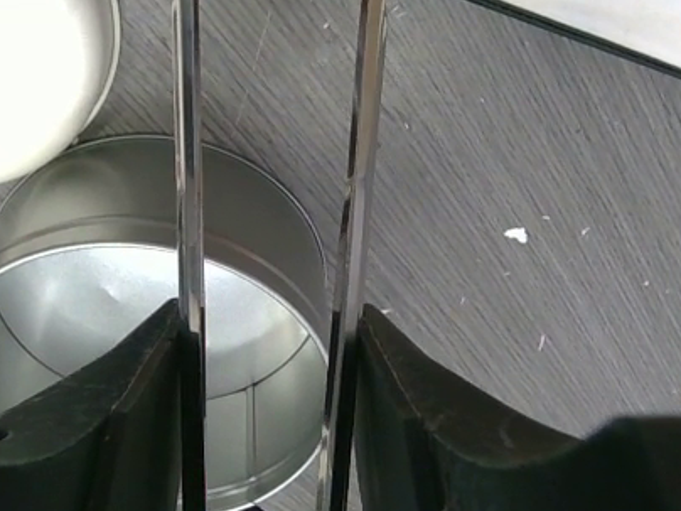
1. How far back from the lens is the surface at (235, 454)? Measure in mm. No need to be exact.
273 mm
2. How far back from the lens is the surface at (2, 452)? Measure in mm. No need to be exact.
61 mm
3. How far back from the lens is the surface at (273, 221)? Measure in mm. No need to be exact.
228 mm
4. How far back from the lens is the surface at (302, 139)? Measure in mm. No need to be exact.
236 mm
5. How far back from the lens is the surface at (101, 220)? Measure in mm. No need to be exact.
183 mm
6. How far back from the lens is the surface at (624, 211)? Measure in mm. No need to be exact.
272 mm
7. How far is the surface at (393, 412) from where the picture was taken? Measure in mm. No need to be exact.
86 mm
8. For the log: distance between the surface at (302, 139) and the surface at (101, 220)? Measure in mm. No need to be exact.
82 mm
